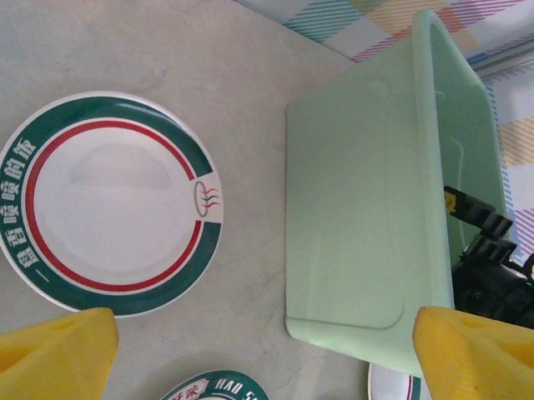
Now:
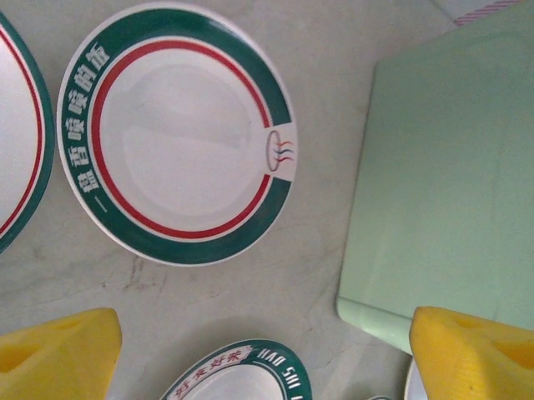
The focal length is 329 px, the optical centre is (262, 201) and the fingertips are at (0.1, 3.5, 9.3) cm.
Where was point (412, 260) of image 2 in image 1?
[340, 272]
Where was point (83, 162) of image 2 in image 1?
[21, 241]
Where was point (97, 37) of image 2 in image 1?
[21, 133]
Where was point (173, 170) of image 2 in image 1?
[108, 232]
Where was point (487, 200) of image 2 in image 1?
[384, 210]
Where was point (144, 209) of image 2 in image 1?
[85, 272]
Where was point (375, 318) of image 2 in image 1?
[322, 331]
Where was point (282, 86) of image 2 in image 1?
[199, 142]
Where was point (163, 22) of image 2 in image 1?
[81, 110]
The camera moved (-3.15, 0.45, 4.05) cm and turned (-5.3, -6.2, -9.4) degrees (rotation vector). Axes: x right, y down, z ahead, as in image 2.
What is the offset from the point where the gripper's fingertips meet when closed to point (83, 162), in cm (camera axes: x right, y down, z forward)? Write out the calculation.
Same point in image 1: (21, 241)
Lens distortion: small
With the camera's turn undone = (21, 241) rotated by (5.3, 6.2, 9.4) degrees = (71, 175)
Parallax in y = 175 - 162 = 13 px
Pixels from centre = 175 - 201 = -26 px
Depth = (focal length * move down - pixels from centre * move ahead) / parallax = (329 * 0.45 - (-26) * 4.05) / 13 = (148.05 - (-105.3)) / 13 = 253.35 / 13 = 19.5 cm
Right of the camera = (x - centre x) * depth / focal length = (83 - 262) * 19.5 / 329 = -10.6 cm
Down from the camera = (y - centre y) * depth / focal length = (162 - 201) * 19.5 / 329 = -2.3 cm
From the fingertips = (right, down, depth) - fingertips = (-10.6, -2.3, 19.5) - (0.1, 3.5, 9.3) = (-10.7, -5.8, 10.2) cm
If I closed now, would that point be between the fingertips? no
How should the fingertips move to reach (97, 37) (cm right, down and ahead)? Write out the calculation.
Same point in image 1: (21, 133)
Lens distortion: small
With the camera's turn undone = (21, 133) rotated by (5.3, 6.2, 9.4) degrees = (82, 72)
Parallax in y = 72 - 37 = 35 px
Pixels from centre = 72 - 201 = -129 px
Depth = (focal length * move down - pixels from centre * move ahead) / parallax = (329 * 0.45 - (-129) * 4.05) / 35 = (148.05 - (-522.45)) / 35 = 670.5 / 35 = 19.2 cm
Right of the camera ~ -9.8 cm
Down from the camera ~ -9.8 cm
From the fingertips = (right, down, depth) - fingertips = (-9.8, -9.8, 19.2) - (0.1, 3.5, 9.3) = (-9.9, -13.3, 9.9) cm
If I closed now, would that point be between the fingertips? no
